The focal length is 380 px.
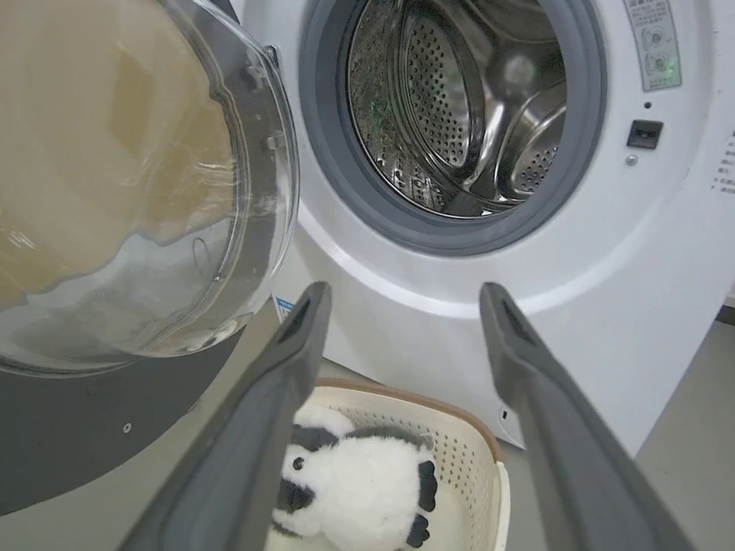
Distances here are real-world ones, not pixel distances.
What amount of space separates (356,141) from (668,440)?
0.668m

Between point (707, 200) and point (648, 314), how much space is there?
11.8 cm

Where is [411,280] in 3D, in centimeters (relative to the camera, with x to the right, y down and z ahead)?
(6.1, 0.6, 50.9)

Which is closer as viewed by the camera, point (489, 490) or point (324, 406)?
point (489, 490)

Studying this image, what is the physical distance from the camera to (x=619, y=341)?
0.363 metres

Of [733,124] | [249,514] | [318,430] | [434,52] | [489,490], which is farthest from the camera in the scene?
[434,52]

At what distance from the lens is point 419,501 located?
0.428m

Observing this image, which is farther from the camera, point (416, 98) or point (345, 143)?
point (416, 98)

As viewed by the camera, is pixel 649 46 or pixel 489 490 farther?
pixel 489 490

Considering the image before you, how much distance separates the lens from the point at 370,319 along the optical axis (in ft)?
1.894

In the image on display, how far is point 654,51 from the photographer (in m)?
0.253

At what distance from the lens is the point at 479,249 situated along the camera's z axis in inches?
16.77

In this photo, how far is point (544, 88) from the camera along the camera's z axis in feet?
2.022

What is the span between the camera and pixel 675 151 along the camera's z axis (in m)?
0.271

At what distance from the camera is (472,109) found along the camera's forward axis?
27.93 inches

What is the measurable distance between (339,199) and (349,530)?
40.1cm

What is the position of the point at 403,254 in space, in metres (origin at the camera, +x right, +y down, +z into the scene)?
(0.049, -0.029, 0.497)

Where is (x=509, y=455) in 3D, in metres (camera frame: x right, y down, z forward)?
(0.216, 0.274, 0.554)

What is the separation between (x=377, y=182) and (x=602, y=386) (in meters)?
0.383

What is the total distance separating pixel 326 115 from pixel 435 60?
1.182 feet

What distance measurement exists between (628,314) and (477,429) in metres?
0.216

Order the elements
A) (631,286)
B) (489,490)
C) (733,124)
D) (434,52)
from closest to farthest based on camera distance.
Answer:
(733,124) < (631,286) < (489,490) < (434,52)

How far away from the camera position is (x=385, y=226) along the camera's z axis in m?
0.494
